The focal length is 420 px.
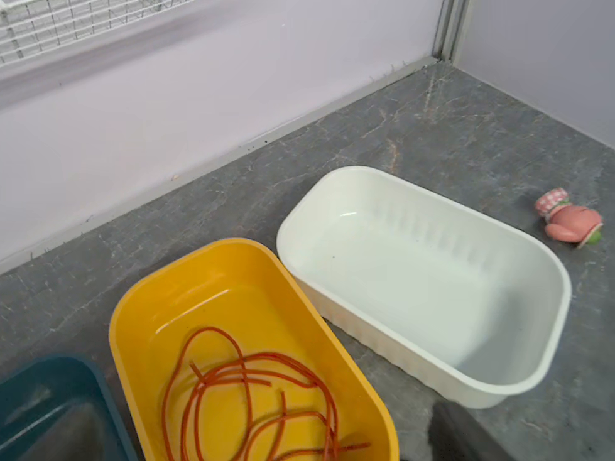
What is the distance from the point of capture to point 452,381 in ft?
1.172

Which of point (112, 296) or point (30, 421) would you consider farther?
point (112, 296)

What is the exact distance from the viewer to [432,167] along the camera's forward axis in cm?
58.7

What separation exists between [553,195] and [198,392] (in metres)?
0.424

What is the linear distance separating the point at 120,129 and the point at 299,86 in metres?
0.280

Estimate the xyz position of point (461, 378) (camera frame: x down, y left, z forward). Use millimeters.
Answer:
(101, -112, 347)

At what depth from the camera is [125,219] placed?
1.717ft

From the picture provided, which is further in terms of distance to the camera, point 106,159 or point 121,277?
point 106,159

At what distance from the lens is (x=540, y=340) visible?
1.253 feet

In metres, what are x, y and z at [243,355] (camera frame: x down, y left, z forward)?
(0.109, 0.063, 0.408)

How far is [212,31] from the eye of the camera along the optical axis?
1.654ft

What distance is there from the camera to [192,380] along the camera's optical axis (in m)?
0.397

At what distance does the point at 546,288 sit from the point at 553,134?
304 millimetres

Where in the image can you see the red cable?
(257, 374)

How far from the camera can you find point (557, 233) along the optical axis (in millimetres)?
493

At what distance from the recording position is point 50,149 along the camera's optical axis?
461 mm

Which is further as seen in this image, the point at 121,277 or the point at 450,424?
the point at 121,277

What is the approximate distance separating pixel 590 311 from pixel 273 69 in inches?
17.87
